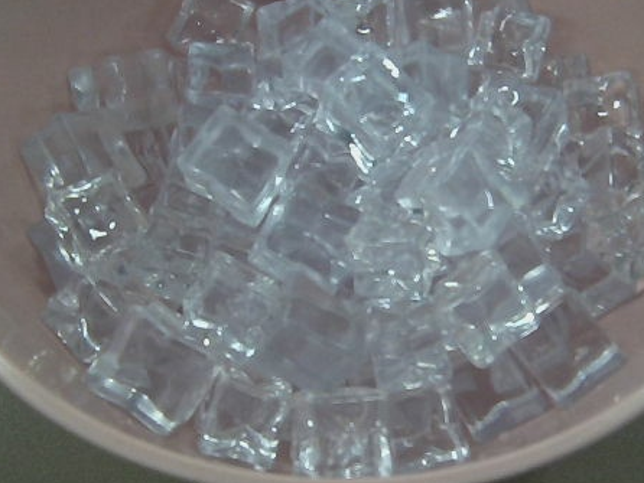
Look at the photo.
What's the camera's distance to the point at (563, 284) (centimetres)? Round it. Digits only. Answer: 18
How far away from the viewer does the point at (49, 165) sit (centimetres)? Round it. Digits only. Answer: 19
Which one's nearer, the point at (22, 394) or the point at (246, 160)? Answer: point at (22, 394)
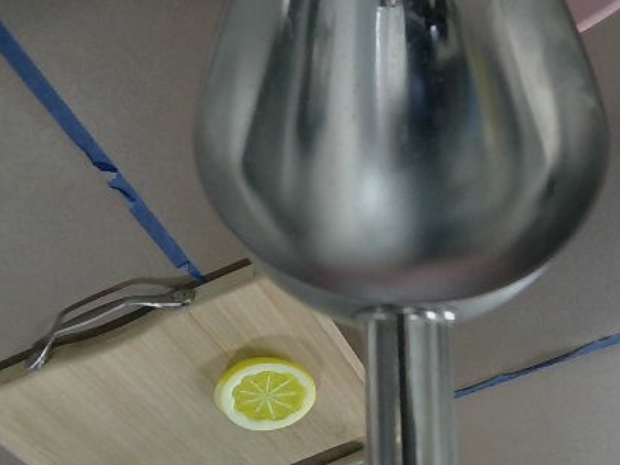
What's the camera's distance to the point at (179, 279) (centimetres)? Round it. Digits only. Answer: 43
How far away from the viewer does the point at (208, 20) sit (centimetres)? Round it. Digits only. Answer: 33
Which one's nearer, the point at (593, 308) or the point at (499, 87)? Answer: point at (499, 87)
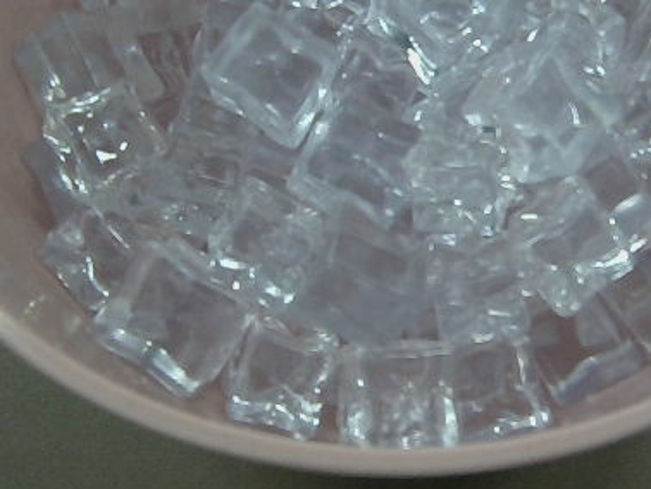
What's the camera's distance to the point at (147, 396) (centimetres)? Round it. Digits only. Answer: 12
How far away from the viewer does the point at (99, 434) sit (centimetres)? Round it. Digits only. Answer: 22
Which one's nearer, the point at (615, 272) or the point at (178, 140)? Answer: point at (615, 272)
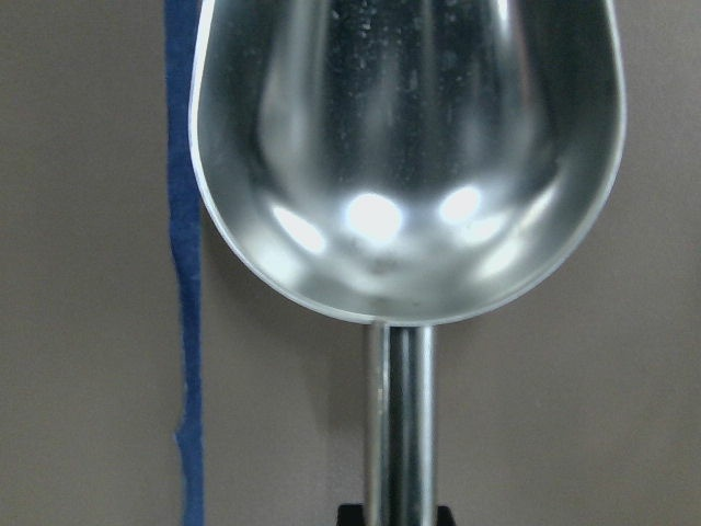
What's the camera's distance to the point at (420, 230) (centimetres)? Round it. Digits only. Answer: 14
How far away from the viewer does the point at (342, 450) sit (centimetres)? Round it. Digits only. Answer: 18
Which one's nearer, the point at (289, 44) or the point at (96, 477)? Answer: point at (289, 44)
